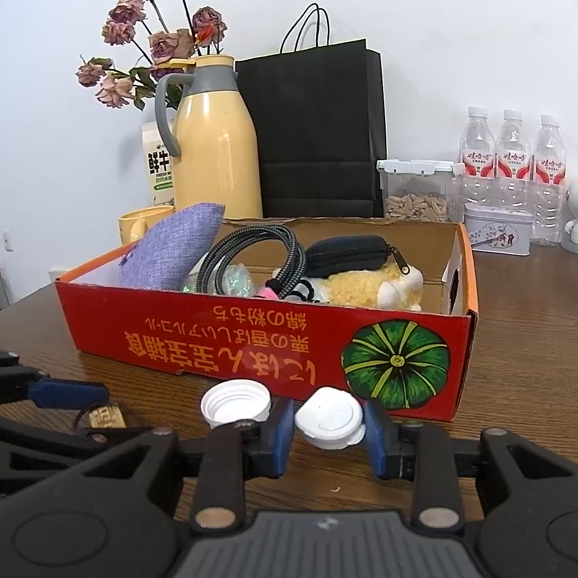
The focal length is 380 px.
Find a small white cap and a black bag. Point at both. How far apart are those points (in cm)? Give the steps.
Small white cap: at (329, 417), depth ≈ 14.2 cm
Black bag: at (324, 132), depth ≈ 56.1 cm
Gap in the image plane ≈ 33.4 cm
Depth gap = 56.1 - 14.2 = 41.9 cm
Total distance = sqrt(gap in the image plane^2 + depth gap^2) = sqrt(33.4^2 + 41.9^2) = 53.6 cm
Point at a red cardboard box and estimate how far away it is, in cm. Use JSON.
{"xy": [226, 347], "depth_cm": 23.2}
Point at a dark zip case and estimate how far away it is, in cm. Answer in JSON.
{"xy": [349, 254], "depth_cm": 28.4}
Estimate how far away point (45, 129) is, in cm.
89.8
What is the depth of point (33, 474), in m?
0.095
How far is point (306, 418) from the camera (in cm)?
14.2
